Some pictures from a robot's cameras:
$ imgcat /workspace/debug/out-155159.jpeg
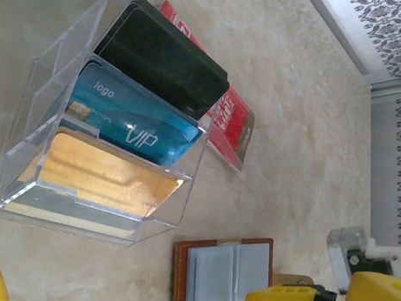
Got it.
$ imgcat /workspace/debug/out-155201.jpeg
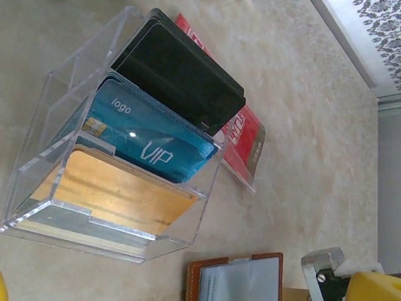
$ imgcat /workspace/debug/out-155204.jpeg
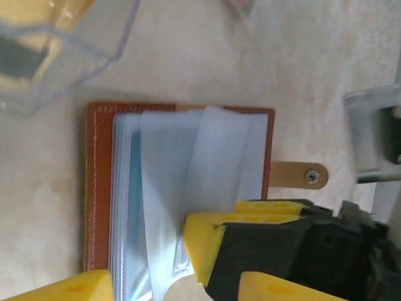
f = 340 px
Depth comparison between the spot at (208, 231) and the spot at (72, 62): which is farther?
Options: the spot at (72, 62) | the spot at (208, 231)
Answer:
the spot at (208, 231)
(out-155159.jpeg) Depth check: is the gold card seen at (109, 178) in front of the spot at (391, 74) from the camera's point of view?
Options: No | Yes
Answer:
Yes
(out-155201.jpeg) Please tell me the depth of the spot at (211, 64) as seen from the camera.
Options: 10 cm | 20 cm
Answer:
20 cm
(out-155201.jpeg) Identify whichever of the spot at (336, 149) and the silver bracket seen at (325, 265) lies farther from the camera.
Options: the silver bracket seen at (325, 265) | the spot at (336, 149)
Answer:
the spot at (336, 149)
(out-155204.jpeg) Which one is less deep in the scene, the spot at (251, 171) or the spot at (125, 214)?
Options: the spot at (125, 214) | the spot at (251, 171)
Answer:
the spot at (125, 214)
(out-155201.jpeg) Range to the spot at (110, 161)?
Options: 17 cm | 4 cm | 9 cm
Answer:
17 cm
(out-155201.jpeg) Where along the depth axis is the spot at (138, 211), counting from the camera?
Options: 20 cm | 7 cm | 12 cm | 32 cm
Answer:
20 cm
